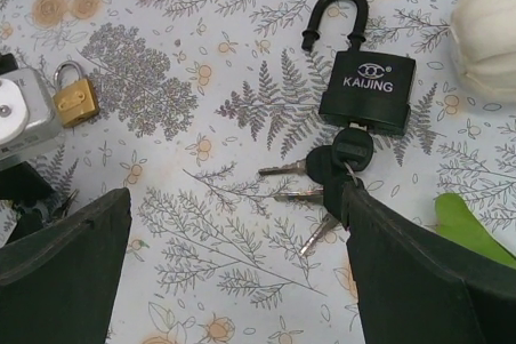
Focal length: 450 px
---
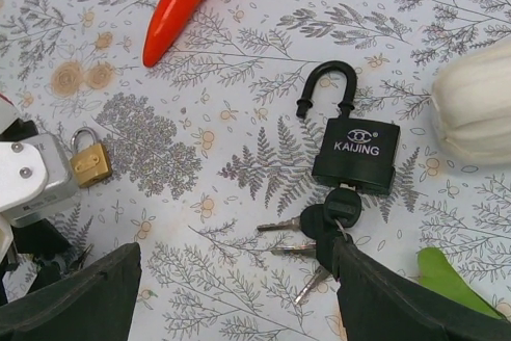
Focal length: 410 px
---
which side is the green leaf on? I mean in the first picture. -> right
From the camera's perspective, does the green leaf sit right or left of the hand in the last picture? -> right
